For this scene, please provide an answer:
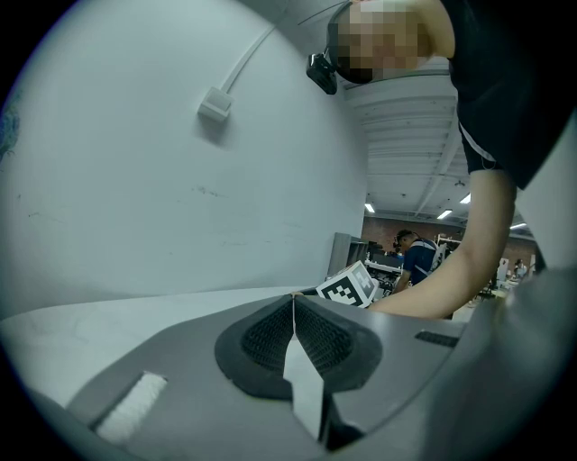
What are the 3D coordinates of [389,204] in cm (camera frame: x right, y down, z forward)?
(384.1, -92.6, 449.8)

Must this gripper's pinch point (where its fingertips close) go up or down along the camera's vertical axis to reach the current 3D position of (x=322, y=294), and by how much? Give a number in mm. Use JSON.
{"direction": "down", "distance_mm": 57}

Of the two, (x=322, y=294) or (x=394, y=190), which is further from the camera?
(x=394, y=190)

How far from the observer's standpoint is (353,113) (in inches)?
48.43

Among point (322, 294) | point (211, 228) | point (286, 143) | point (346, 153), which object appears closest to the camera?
point (322, 294)

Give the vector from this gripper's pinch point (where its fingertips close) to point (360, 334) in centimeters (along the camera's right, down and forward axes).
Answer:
(2.7, -0.1, -5.7)

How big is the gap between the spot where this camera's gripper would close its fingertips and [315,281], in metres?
0.92

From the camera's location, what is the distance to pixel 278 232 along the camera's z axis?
599 mm

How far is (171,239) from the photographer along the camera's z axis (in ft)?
0.98

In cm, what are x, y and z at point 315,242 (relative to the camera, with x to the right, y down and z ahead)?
(16.1, 8.8, 85.4)

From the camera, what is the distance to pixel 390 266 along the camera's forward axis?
2.94 meters

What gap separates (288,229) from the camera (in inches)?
25.37

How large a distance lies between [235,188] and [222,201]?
6.4 cm

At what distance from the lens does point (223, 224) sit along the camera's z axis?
41.1 centimetres

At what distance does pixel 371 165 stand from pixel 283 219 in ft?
9.26

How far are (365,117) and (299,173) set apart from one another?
167.0 cm

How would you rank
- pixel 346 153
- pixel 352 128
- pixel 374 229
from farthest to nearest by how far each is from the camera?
pixel 374 229 → pixel 352 128 → pixel 346 153

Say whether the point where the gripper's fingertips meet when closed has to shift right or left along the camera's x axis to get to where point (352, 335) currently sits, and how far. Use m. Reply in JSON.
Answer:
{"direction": "right", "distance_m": 0.023}

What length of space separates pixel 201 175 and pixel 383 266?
3.83 m

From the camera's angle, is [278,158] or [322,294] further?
[278,158]

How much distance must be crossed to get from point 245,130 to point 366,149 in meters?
2.01

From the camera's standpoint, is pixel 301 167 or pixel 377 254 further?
pixel 377 254

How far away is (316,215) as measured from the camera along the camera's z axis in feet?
2.71

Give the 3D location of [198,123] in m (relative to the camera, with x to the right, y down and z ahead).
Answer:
(-0.265, -0.307, 0.292)

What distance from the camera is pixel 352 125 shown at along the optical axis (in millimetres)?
1206

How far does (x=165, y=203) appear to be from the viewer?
0.28 m

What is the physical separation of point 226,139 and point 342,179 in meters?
0.95
